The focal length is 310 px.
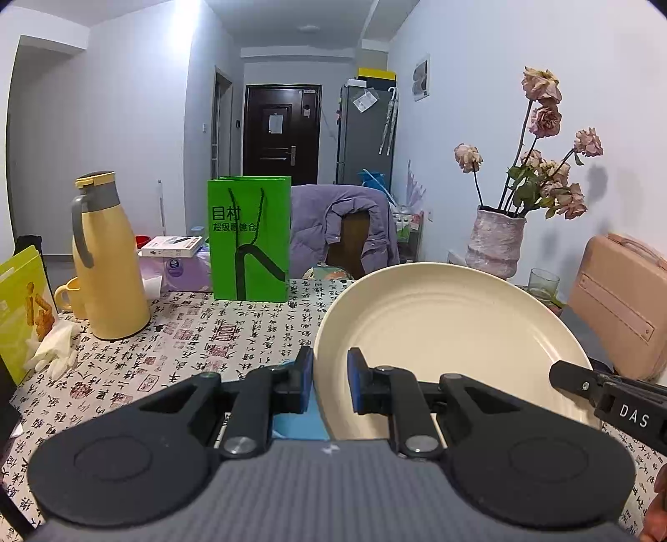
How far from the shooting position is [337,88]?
4.29 meters

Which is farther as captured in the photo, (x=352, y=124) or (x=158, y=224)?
(x=352, y=124)

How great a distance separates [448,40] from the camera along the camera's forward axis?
149.7 cm

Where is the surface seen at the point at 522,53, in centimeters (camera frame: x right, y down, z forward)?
(78.4, -92.2, 84.5)

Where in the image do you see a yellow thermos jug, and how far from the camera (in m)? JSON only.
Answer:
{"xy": [109, 258], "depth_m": 0.455}

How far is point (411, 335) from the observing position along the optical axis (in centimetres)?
20.4

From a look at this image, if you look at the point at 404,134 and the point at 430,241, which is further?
the point at 404,134

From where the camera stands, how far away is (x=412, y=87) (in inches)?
90.98

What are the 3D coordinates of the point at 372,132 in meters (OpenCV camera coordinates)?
(0.414, -1.491, 2.956)

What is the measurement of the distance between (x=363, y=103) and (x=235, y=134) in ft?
7.53

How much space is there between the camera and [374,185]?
2660 mm

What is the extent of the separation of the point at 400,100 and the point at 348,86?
559 mm

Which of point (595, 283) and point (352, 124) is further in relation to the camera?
point (352, 124)

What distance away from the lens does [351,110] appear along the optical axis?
9.392ft

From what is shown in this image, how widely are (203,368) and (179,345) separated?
0.295ft

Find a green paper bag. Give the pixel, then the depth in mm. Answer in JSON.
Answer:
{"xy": [249, 239], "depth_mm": 651}

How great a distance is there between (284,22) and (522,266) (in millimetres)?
3818

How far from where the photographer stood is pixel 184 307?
0.63 metres

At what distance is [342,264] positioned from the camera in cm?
139.1
